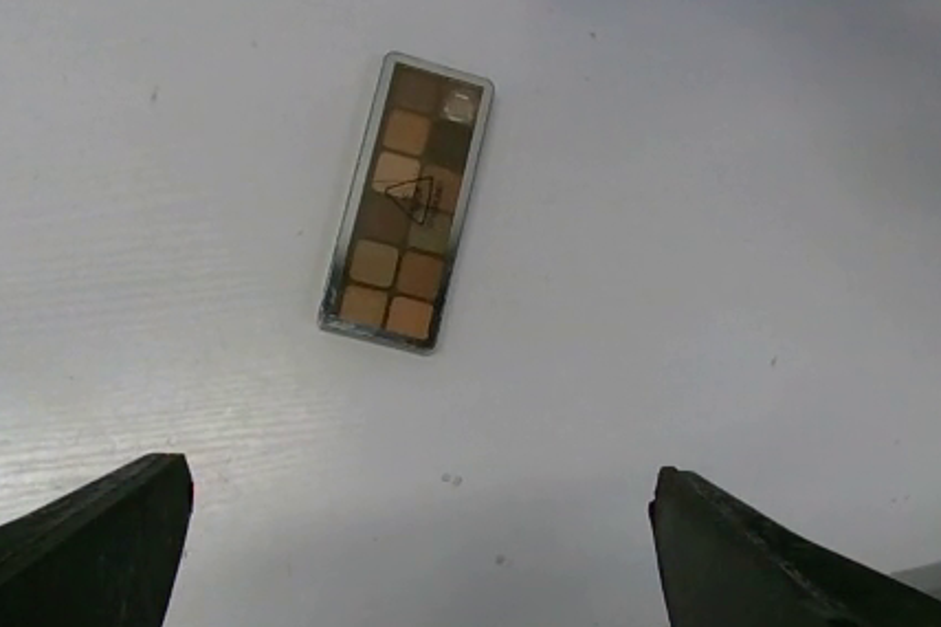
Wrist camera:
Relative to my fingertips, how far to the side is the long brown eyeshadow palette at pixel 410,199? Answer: left by 1.4 cm
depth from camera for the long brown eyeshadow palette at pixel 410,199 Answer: 38.2 cm
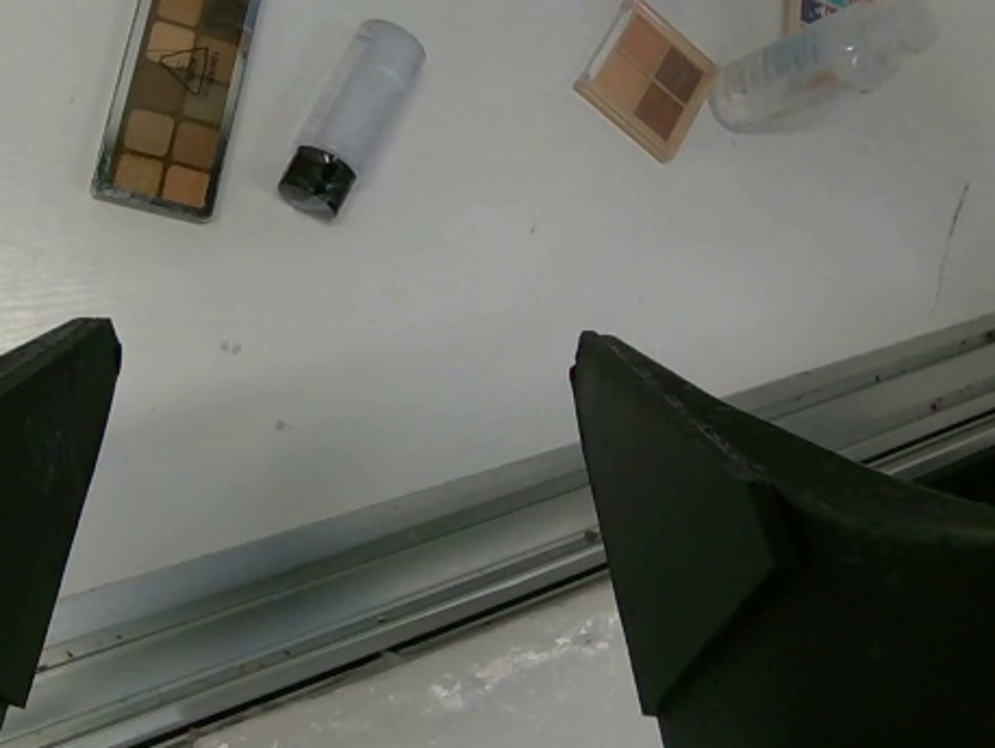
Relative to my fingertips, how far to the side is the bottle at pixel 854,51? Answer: right by 23.3 cm
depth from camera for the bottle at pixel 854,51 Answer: 40.3 cm
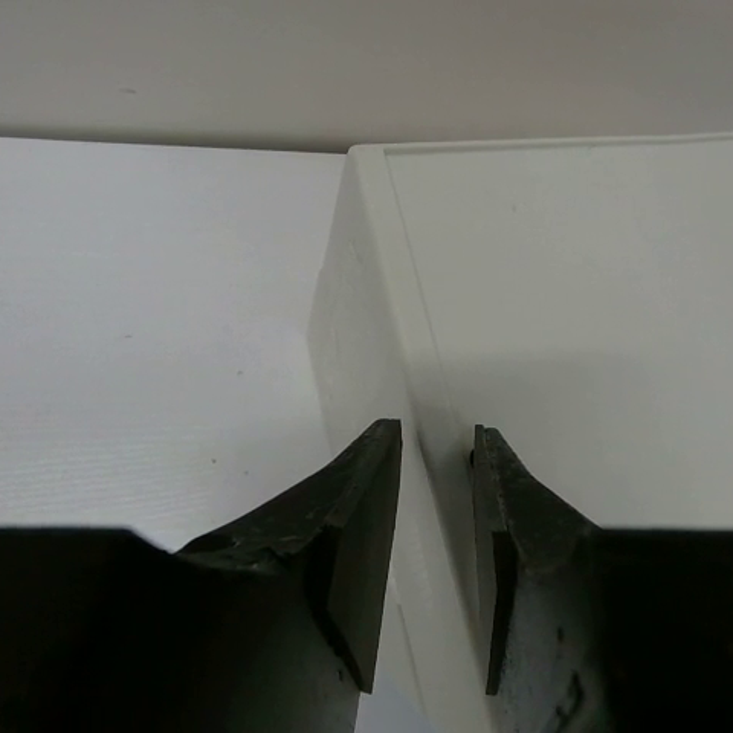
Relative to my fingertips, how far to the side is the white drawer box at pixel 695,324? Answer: right by 7.8 cm
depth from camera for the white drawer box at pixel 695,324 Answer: 18.2 cm
